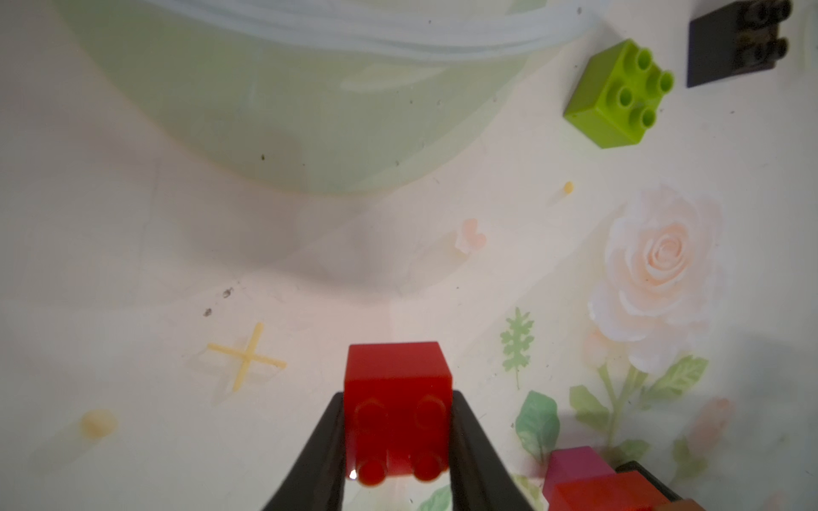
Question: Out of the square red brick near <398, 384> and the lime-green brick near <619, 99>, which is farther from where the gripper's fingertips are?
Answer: the lime-green brick

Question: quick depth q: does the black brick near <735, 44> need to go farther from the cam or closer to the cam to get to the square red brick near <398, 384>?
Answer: closer

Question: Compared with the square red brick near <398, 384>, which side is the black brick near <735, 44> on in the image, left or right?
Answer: right

